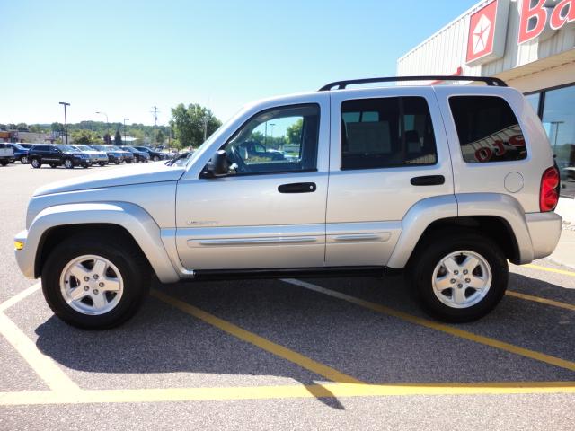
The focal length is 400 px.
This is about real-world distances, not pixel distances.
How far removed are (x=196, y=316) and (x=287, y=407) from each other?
5.14 feet

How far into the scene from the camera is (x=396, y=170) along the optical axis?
3355 mm

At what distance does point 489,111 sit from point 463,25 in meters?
9.74

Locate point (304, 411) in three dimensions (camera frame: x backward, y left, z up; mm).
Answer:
(-2428, -101, -1197)

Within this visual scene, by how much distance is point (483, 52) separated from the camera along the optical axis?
390 inches

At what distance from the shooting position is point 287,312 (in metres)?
3.84

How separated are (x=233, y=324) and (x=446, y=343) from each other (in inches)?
71.3

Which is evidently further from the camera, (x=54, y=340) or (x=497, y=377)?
(x=54, y=340)

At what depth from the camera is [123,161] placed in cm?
4134

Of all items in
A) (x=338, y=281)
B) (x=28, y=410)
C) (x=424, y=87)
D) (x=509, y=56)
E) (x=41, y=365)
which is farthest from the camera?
(x=509, y=56)

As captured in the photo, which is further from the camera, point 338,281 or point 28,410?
point 338,281

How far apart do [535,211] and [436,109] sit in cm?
123

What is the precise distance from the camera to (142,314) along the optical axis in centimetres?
379

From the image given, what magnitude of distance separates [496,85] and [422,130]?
0.88 m

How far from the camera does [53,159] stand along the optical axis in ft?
93.8

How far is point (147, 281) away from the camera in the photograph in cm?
346

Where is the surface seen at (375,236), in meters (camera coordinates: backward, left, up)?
(-3.40, -0.76, -0.18)

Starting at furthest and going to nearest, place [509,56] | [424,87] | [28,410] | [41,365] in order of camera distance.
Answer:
[509,56] > [424,87] > [41,365] > [28,410]

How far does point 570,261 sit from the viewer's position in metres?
5.56

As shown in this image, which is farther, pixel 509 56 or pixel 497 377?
pixel 509 56

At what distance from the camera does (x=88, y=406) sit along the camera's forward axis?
2.48 m

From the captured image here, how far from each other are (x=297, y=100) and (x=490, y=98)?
1682 mm

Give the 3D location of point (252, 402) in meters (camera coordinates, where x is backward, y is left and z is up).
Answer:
(-2.51, 0.22, -1.18)
